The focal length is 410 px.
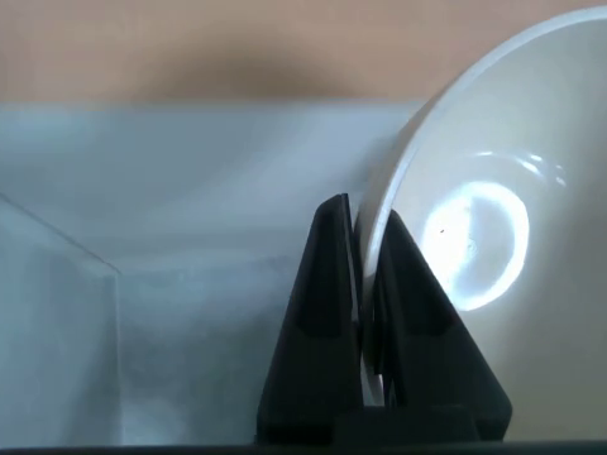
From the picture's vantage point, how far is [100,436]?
2.226 feet

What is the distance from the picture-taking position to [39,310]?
464mm

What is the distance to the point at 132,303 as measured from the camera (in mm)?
844

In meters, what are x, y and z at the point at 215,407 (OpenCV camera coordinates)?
(-0.179, 0.370, 0.846)

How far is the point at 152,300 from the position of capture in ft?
2.802

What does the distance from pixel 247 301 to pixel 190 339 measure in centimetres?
13.8

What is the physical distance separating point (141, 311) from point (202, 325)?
0.412ft

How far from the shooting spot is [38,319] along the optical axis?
463 mm

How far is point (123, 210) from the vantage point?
43.0 cm

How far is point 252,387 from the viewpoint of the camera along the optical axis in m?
0.865

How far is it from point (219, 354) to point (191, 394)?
9.5 centimetres

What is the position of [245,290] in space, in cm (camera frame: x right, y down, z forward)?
(-12.2, 13.5, 89.2)

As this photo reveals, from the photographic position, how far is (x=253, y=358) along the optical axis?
87.5cm

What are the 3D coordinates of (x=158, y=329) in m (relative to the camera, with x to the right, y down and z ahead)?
(-0.293, 0.208, 0.849)

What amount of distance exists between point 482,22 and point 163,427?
863 mm

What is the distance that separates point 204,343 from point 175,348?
0.189 feet

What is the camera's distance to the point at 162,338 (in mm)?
848
